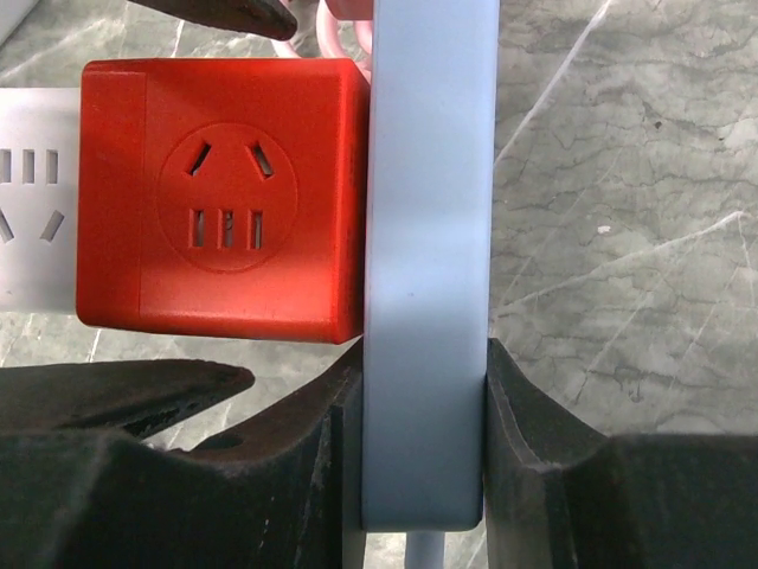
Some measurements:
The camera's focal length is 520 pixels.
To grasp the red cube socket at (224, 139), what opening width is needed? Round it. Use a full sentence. A grasp on the red cube socket at (224, 139) requires a jaw opening of about 2 in.
